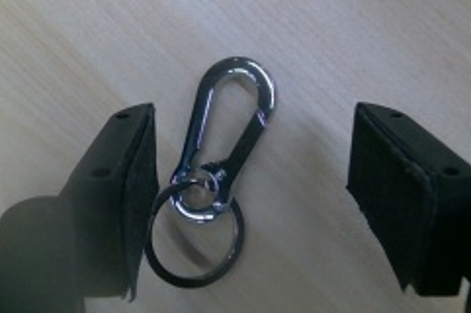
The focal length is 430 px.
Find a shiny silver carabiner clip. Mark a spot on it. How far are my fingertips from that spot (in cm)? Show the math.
Where the fingertips would meet: at (249, 142), depth ≈ 11.2 cm
Shiny silver carabiner clip: at (212, 175), depth ≈ 12.6 cm
Forward = object depth - fingertip depth = 12.6 - 11.2 = 1.4 cm
Right of the fingertips ≈ -1.0 cm
Down from the fingertips ≈ 1.1 cm
Distance = sqrt(forward^2 + right^2 + down^2) = sqrt(1.4^2 + (-1.0)^2 + 1.1^2) = 2.0 cm
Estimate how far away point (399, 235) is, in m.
0.078
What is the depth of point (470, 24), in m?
0.128
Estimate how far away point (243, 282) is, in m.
0.127
